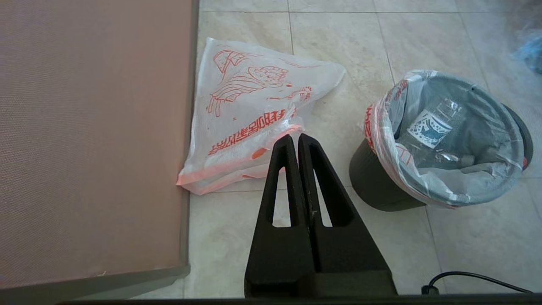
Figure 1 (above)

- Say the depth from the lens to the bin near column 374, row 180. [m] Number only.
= 0.605
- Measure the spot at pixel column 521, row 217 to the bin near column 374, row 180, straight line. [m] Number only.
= 0.462
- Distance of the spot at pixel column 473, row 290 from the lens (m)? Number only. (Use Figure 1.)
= 0.668
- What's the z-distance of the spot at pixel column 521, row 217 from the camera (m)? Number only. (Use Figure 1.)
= 0.729
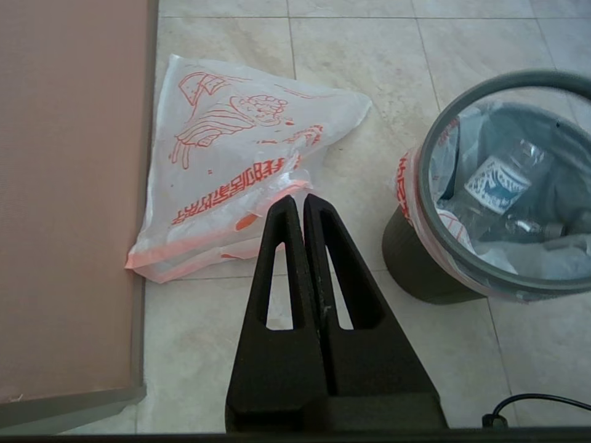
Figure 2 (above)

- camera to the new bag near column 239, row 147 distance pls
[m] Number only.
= 0.553
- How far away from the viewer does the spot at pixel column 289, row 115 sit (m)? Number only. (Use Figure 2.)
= 0.724
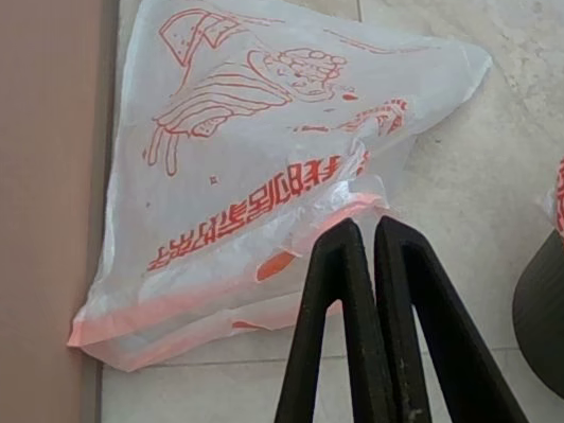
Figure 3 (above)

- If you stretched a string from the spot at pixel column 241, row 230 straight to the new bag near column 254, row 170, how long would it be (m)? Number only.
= 0.066
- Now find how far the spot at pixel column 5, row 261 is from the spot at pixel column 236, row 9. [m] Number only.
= 0.487
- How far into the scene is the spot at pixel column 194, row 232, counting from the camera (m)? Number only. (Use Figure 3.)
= 0.542
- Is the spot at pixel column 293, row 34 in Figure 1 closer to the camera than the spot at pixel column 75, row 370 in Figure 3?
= No
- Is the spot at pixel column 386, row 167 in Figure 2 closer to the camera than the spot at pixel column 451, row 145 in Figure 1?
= No
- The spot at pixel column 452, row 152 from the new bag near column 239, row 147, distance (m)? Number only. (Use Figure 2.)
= 0.280
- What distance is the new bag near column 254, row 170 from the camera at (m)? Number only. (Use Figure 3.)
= 0.535
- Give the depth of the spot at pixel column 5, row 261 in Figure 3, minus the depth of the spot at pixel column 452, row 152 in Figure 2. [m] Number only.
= -0.095
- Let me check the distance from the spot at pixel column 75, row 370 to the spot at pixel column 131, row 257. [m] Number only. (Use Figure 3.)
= 0.106
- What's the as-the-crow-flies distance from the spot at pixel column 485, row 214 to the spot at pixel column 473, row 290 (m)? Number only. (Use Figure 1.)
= 0.194
